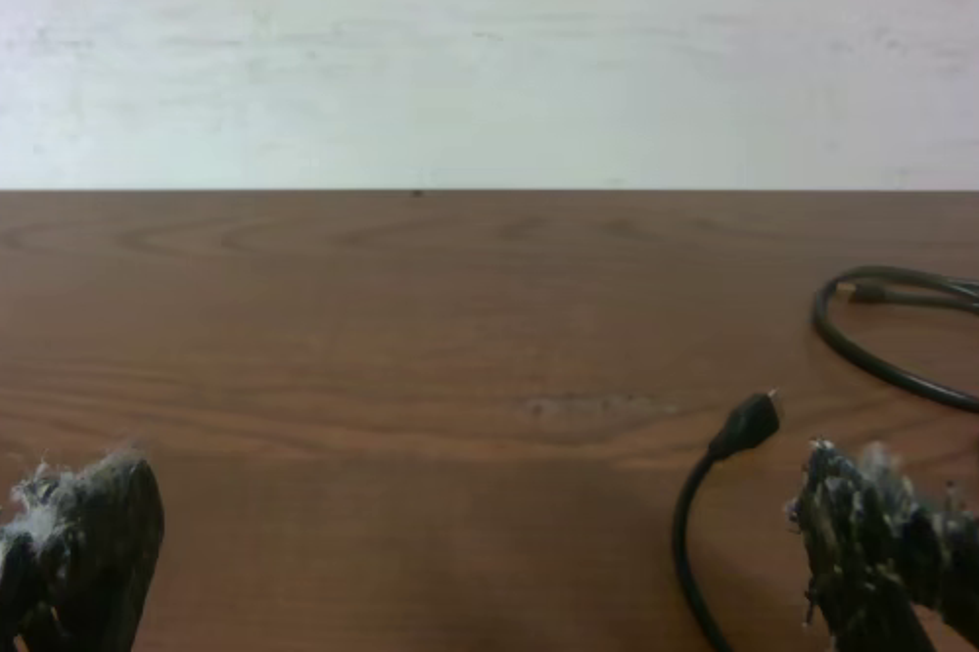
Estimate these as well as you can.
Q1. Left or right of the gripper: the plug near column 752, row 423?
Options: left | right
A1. right

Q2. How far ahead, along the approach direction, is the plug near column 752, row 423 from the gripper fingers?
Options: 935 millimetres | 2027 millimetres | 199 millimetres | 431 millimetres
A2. 199 millimetres

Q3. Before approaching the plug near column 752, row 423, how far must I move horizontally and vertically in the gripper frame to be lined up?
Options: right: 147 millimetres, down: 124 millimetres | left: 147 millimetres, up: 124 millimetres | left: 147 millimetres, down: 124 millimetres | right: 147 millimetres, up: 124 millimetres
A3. right: 147 millimetres, down: 124 millimetres

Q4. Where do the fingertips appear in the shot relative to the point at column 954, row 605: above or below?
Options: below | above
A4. above

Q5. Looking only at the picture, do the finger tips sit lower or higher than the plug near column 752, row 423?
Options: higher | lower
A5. lower

